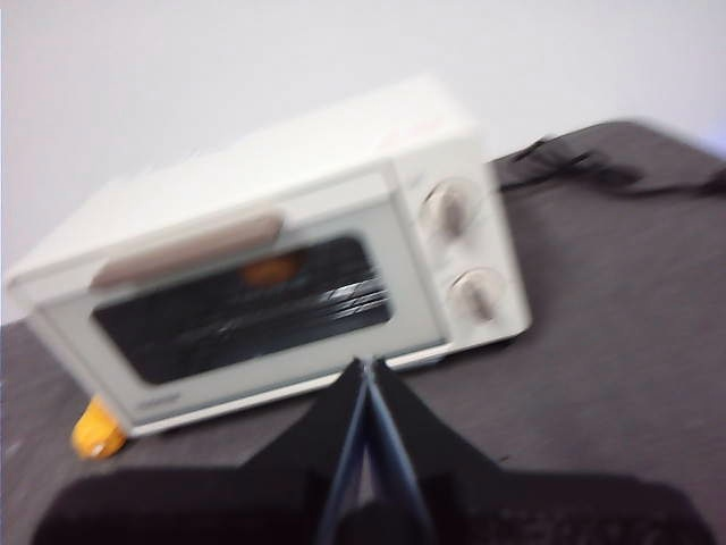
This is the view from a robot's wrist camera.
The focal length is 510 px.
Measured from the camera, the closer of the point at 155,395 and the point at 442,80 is the point at 155,395.
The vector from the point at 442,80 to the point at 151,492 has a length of 0.732 m.
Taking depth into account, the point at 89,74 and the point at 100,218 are 0.347 m apart.
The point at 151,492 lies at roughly 0.054 m from the camera.
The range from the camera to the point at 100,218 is 0.420 m.
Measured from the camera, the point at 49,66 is 0.648 m away.
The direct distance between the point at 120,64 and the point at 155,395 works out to 0.453 m.
